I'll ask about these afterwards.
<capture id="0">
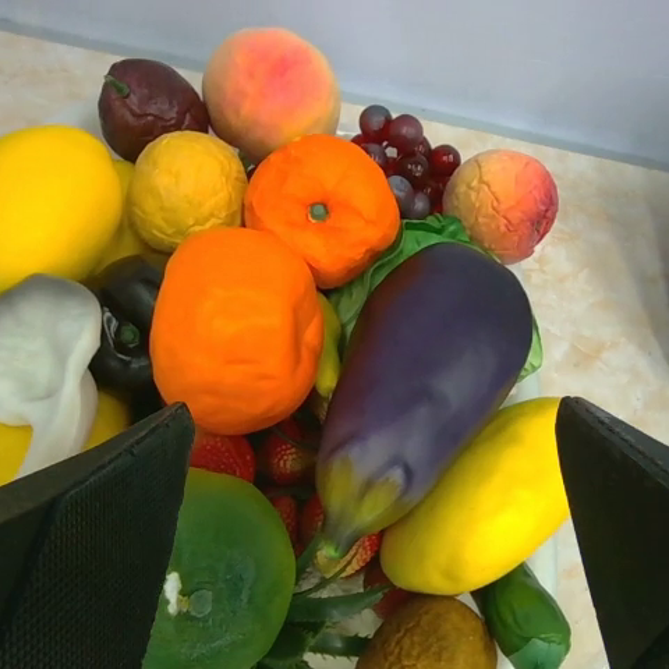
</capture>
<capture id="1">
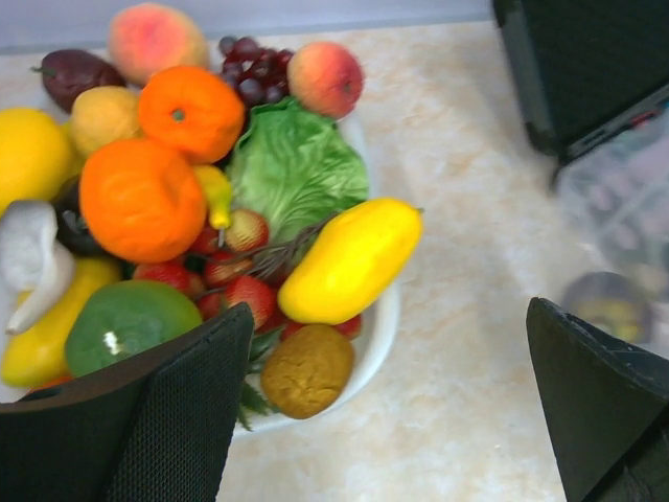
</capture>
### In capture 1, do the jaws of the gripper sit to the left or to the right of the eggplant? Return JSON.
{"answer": "right"}

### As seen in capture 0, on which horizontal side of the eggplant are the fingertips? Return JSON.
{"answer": "left"}

